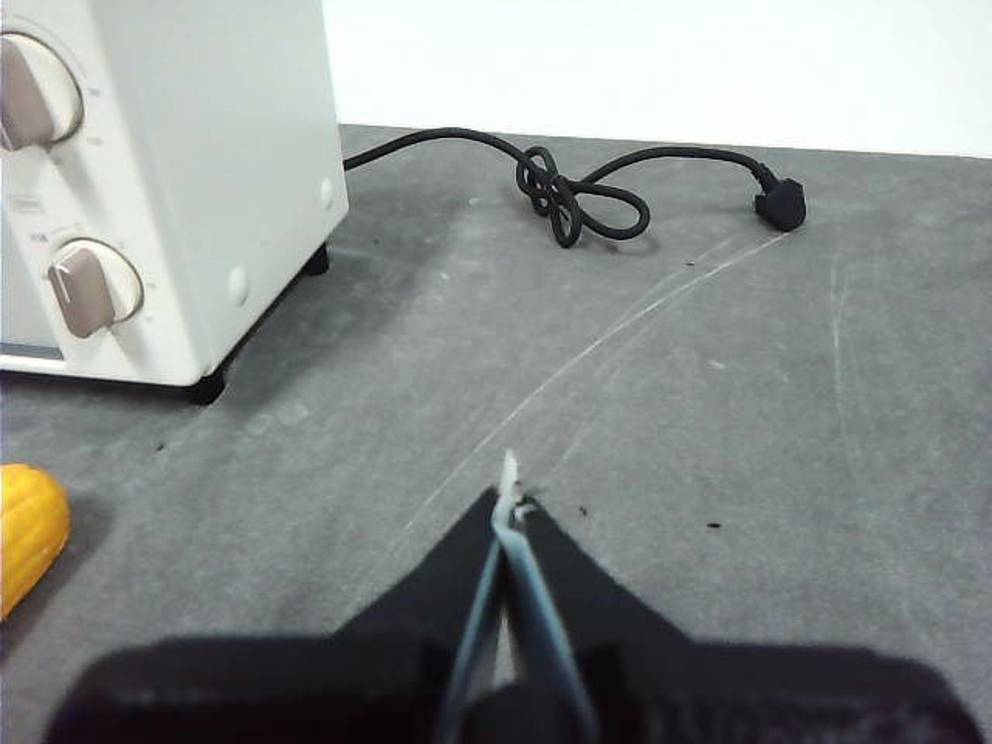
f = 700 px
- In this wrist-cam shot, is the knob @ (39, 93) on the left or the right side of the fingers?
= left
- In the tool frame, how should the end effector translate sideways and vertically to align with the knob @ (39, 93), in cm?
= 15.6 left; 7.4 up
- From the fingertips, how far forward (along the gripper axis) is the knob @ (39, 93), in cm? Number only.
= 13.6
